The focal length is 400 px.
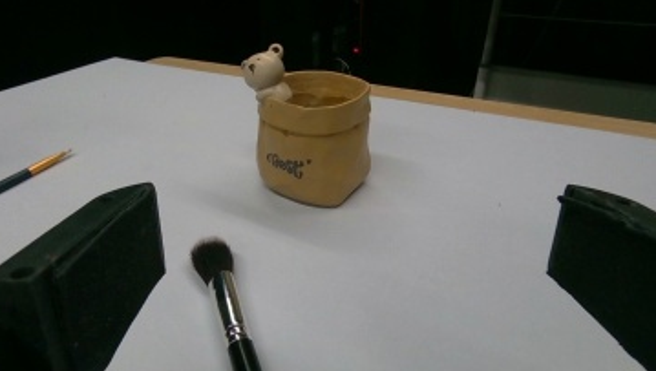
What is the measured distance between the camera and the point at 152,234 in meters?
0.08

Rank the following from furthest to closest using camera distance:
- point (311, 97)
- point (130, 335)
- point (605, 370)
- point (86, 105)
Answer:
point (86, 105), point (311, 97), point (130, 335), point (605, 370)

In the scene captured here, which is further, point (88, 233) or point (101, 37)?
point (101, 37)

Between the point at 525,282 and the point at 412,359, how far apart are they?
0.271 feet

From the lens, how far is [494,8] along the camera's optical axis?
4.752 feet

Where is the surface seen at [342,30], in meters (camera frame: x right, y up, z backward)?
(0.075, 0.802, -2.036)

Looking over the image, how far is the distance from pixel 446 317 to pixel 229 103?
36.2cm

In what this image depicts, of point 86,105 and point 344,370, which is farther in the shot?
point 86,105

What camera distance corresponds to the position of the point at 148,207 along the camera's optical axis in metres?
0.08

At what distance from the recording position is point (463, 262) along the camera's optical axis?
0.763 feet

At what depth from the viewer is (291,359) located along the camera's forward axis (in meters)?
0.18

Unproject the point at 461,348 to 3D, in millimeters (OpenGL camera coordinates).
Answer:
(62, -75, -186)

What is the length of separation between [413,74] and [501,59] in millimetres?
357

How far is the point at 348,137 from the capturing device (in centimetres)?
26.0

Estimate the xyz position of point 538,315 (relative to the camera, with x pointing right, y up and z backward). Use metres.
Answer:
(0.105, -0.065, -0.200)

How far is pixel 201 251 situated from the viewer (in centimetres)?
22.5

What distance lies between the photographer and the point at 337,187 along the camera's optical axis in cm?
27.4

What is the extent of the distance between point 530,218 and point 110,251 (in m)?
0.26

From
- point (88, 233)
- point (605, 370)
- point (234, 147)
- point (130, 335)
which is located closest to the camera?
point (88, 233)

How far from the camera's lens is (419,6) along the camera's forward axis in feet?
5.28

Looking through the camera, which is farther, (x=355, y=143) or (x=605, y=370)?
(x=355, y=143)

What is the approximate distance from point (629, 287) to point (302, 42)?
5.599ft

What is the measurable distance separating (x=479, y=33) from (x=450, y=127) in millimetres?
1340
